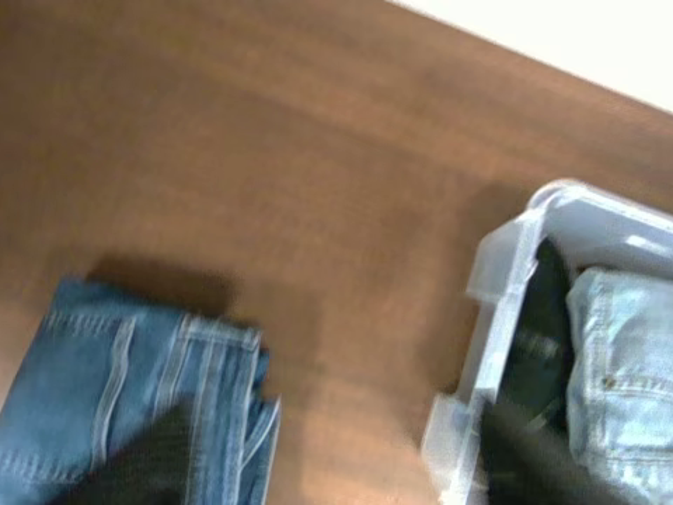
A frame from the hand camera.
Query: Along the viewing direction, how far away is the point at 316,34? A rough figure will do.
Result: 47 cm.
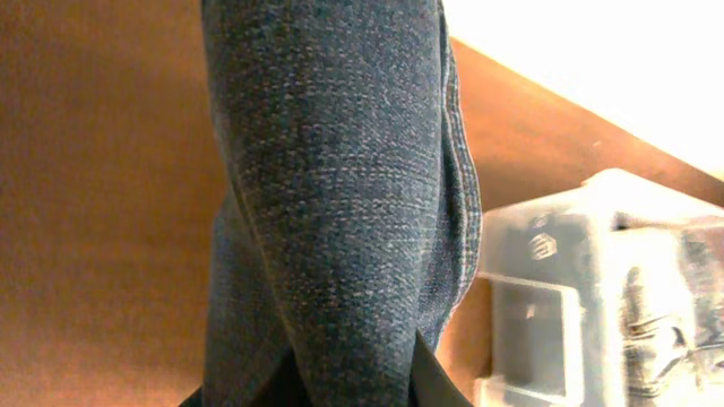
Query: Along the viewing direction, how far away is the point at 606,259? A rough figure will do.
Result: 28 cm.
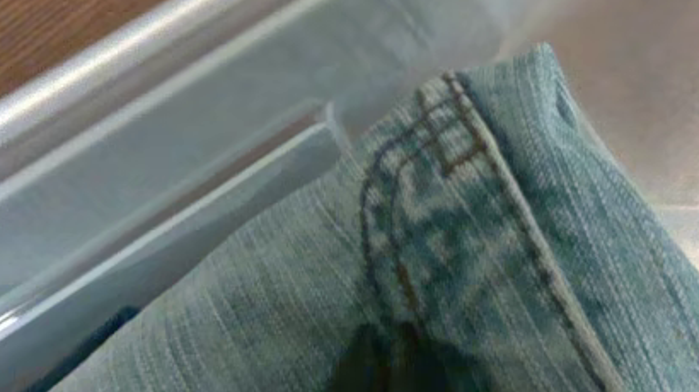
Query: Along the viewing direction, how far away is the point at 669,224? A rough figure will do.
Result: 20 cm.
